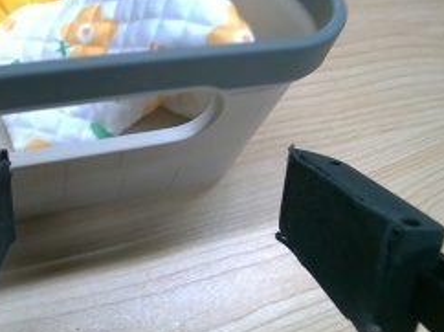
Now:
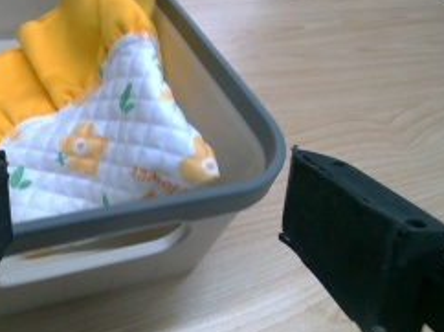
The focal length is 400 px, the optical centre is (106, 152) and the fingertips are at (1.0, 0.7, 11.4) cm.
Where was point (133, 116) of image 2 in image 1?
out of view
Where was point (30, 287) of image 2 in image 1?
[24, 176]
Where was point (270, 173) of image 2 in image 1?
[327, 32]
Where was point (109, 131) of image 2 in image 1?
[120, 10]
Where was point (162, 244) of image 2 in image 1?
[186, 131]
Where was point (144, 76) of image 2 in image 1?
out of view
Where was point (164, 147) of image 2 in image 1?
[188, 17]
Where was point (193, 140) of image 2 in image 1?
[225, 9]
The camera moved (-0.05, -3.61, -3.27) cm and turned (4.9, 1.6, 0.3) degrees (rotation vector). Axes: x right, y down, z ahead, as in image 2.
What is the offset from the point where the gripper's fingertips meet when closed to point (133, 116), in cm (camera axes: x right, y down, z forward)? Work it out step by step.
In image 1: out of view, so can't triangulate
Depth ≈ 20.1 cm
Right of the camera = (x − centre x) × depth / focal length = (133 − 106) × 20.1 / 400 = 1.4 cm
Down from the camera = (y − centre y) × depth / focal length = (116 − 152) × 20.1 / 400 = -1.8 cm
Offset = (right, down, depth) − fingertips = (1.4, -1.8, 20.1) − (1.0, 0.7, 11.4) = (0.4, -2.5, 8.7) cm
Between the fingers? no
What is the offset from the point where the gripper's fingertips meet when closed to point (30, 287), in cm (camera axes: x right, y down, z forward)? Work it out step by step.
In image 1: (24, 176)
Lens distortion: small
Without the rotation = (24, 176) rotated by (-4.9, -1.6, -0.3) degrees = (12, 211)
Shift in y = 211 − 287 = -76 px
Pixels from centre = 211 − 152 = 59 px
Depth = (focal length × move down − pixels from centre × move ahead) / shift = (400 × (-3.61) − 59 × (-3.27)) / (-76) = (-1444 − (-192.93)) / (-76) = -1251.07 / (-76) = 16.5 cm
Right of the camera = (x − centre x) × depth / focal length = (30 − 106) × 16.5 / 400 = -3.1 cm
Down from the camera = (y − centre y) × depth / focal length = (287 − 152) × 16.5 / 400 = 5.6 cm
Offset = (right, down, depth) − fingertips = (-3.1, 5.6, 16.5) − (1.0, 0.7, 11.4) = (-4.1, 4.9, 5.1) cm
Between the fingers? no
